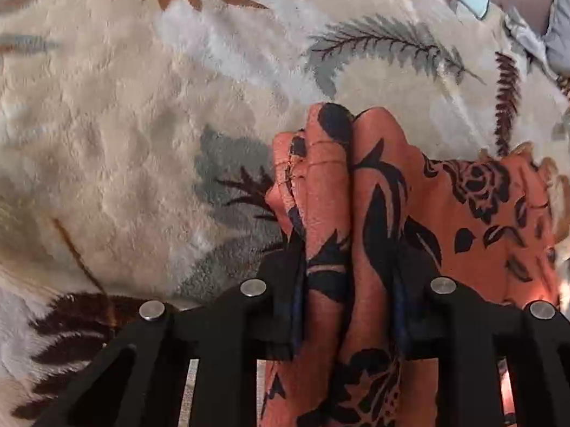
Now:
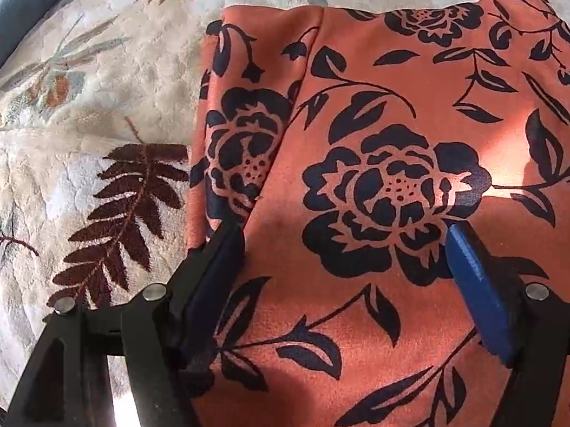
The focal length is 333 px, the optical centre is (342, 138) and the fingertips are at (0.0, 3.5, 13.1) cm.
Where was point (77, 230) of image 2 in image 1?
[22, 404]
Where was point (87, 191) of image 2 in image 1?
[20, 349]
